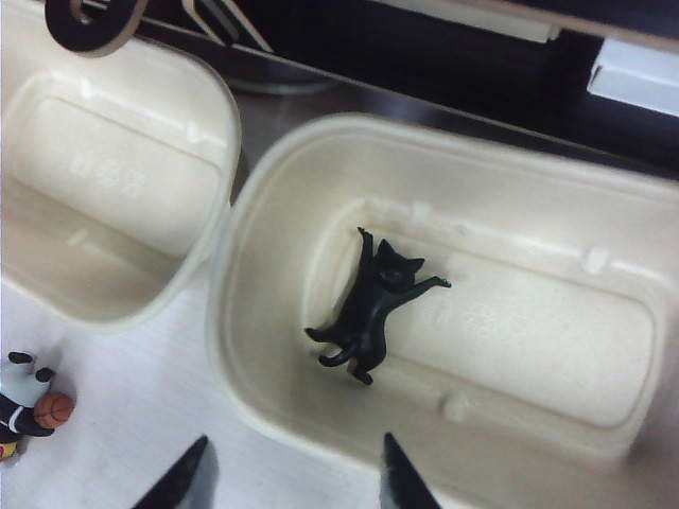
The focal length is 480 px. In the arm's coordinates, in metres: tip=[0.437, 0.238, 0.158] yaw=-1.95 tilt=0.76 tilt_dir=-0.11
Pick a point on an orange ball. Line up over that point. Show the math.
Orange ball: pixel (54, 410)
Spot straight below the gripper: (389, 390)
Error right in the picture ≈ -0.158 m
Error up in the picture ≈ -0.017 m
Picture right, in the arm's axes = (cos(yaw), sin(yaw)) = (cos(-1.95), sin(-1.95)) = (-0.370, -0.929)
Picture up, in the arm's axes = (-sin(yaw), cos(yaw)) = (0.929, -0.370)
Move = error right · picture right + error up · picture up = -0.158 · (-0.370, -0.929) + (-0.017) · (0.929, -0.370) = (0.043, 0.153) m
Target = tip + move = (0.437, 0.238) + (0.043, 0.153) = (0.480, 0.391) m
Length of the move = √(0.043² + 0.153²) = 0.159 m
Lined up before moving (within 0.02 m)? 0.159 ≥ 0.02, so no
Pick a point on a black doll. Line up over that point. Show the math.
Black doll: pixel (372, 308)
Spot straight below the gripper: (389, 390)
Error right in the picture ≈ -0.005 m
Error up in the picture ≈ 0.031 m
Picture right, in the arm's axes = (cos(yaw), sin(yaw)) = (cos(-1.95), sin(-1.95)) = (-0.370, -0.929)
Picture up, in the arm's axes = (-sin(yaw), cos(yaw)) = (0.929, -0.370)
Move = error right · picture right + error up · picture up = -0.005 · (-0.370, -0.929) + 0.031 · (0.929, -0.370) = (0.031, -0.007) m
Target = tip + move = (0.437, 0.238) + (0.031, -0.007) = (0.468, 0.231) m
Length of the move = √(0.031² + (-0.007)²) = 0.032 m
Lined up before moving (within 0.02 m)? 0.032 ≥ 0.02, so no
